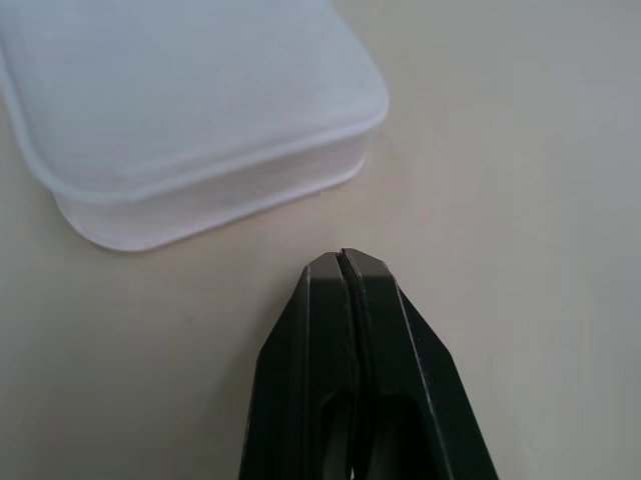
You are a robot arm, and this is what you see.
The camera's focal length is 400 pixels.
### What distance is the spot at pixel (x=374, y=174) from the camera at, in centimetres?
roughly 12.0 cm

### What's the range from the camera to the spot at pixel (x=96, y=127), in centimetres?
roughly 8.3 cm

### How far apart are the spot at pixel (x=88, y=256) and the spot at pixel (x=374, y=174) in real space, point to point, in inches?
roughly 3.2 in

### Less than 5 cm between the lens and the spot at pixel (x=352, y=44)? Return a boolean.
false

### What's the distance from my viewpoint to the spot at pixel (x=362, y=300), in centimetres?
roughly 6.8 cm

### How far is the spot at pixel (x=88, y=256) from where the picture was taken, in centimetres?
roughly 9.6 cm

